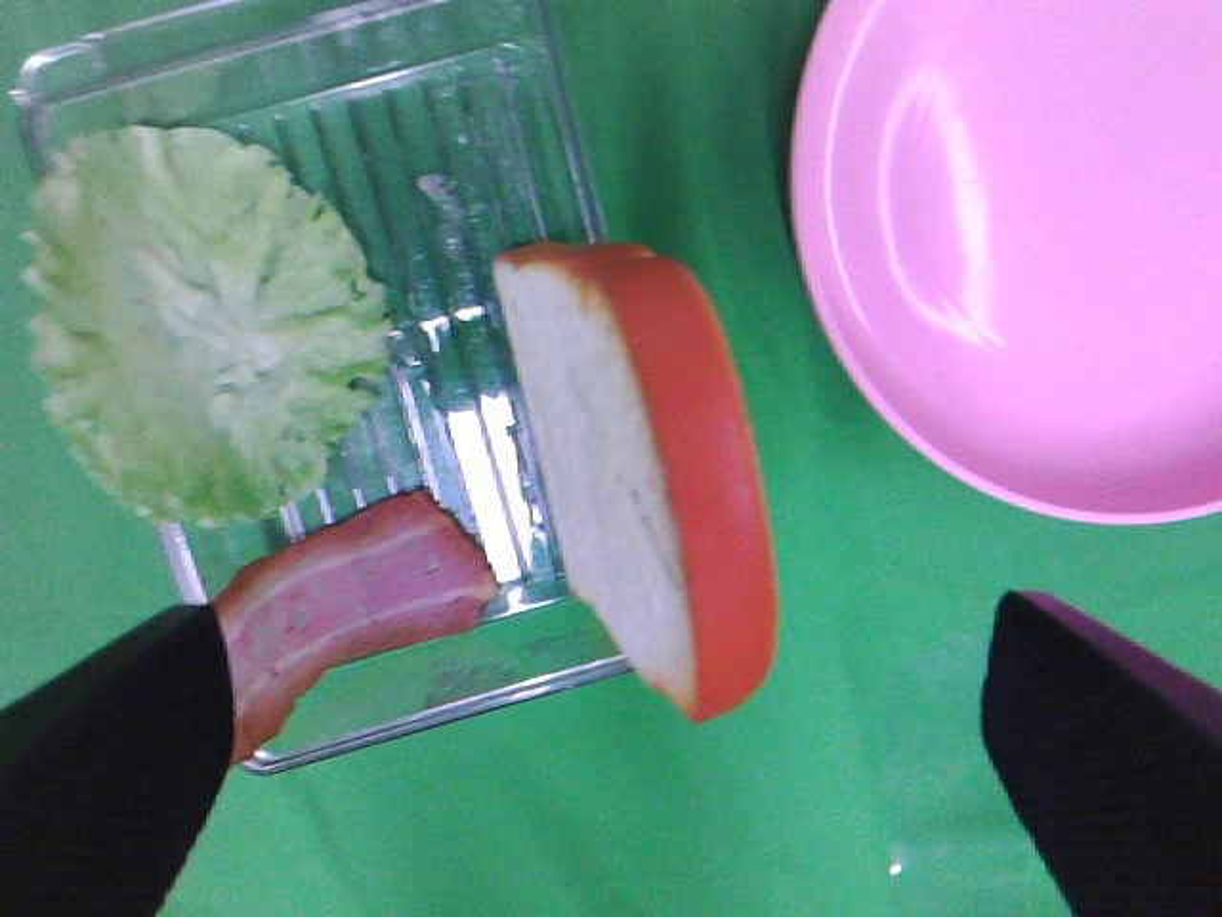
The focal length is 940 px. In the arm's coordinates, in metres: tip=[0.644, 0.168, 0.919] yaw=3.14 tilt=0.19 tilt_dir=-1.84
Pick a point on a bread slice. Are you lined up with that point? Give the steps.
Bread slice: pixel (621, 352)
Spot straight below the gripper: (577, 470)
Gap right in the picture ≈ 0.006 m
Gap up in the picture ≈ 0.033 m
Picture right, in the arm's axes = (cos(yaw), sin(yaw)) = (cos(3.14), sin(3.14)) = (-1.000, 0.002)
Picture up, in the arm's axes = (-sin(yaw), cos(yaw)) = (-0.002, -1.000)
Move = gap right × picture right + gap up × picture up = 0.006 × (-1.000, 0.002) + 0.033 × (-0.002, -1.000) = (-0.006, -0.033) m
Goal = tip + move = (0.644, 0.168) + (-0.006, -0.033) = (0.638, 0.135) m
Length of the move = √((-0.006)² + (-0.033)²) = 0.034 m
Lined up (within 0.02 m)? 0.034 ≥ 0.02, so no
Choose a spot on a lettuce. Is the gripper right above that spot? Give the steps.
Lettuce: pixel (210, 325)
Spot straight below the gripper: (577, 470)
Gap right in the picture ≈ -0.105 m
Gap up in the picture ≈ 0.027 m
Picture right, in the arm's axes = (cos(yaw), sin(yaw)) = (cos(3.14), sin(3.14)) = (-1.000, 0.002)
Picture up, in the arm's axes = (-sin(yaw), cos(yaw)) = (-0.002, -1.000)
Move = gap right × picture right + gap up × picture up = -0.105 × (-1.000, 0.002) + 0.027 × (-0.002, -1.000) = (0.105, -0.027) m
Goal = tip + move = (0.644, 0.168) + (0.105, -0.027) = (0.749, 0.141) m
Length of the move = √(0.105² + (-0.027)²) = 0.108 m
Lined up (within 0.02 m)? 0.108 ≥ 0.02, so no
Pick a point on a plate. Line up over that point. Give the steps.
Plate: pixel (1007, 163)
Spot straight below the gripper: (577, 470)
Gap right in the picture ≈ 0.134 m
Gap up in the picture ≈ 0.078 m
Picture right, in the arm's axes = (cos(yaw), sin(yaw)) = (cos(3.14), sin(3.14)) = (-1.000, 0.002)
Picture up, in the arm's axes = (-sin(yaw), cos(yaw)) = (-0.002, -1.000)
Move = gap right × picture right + gap up × picture up = 0.134 × (-1.000, 0.002) + 0.078 × (-0.002, -1.000) = (-0.134, -0.078) m
Goal = tip + move = (0.644, 0.168) + (-0.134, -0.078) = (0.510, 0.090) m
Length of the move = √((-0.134)² + (-0.078)²) = 0.155 m
Lined up before moving (within 0.02 m)? 0.155 ≥ 0.02, so no
